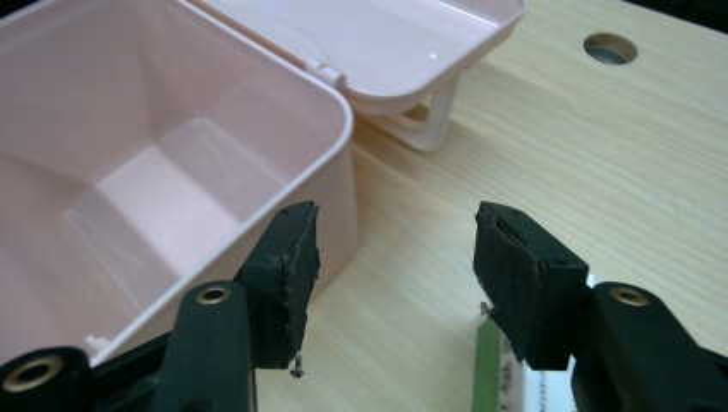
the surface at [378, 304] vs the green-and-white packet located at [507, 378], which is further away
The surface at [378, 304].

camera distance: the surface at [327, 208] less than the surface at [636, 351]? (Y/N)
N.

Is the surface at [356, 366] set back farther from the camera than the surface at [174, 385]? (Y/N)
Y.

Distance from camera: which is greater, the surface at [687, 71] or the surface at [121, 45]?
The surface at [687, 71].

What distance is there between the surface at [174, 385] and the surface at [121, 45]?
29.3 cm.

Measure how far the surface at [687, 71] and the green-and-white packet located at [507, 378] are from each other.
36.5 cm.

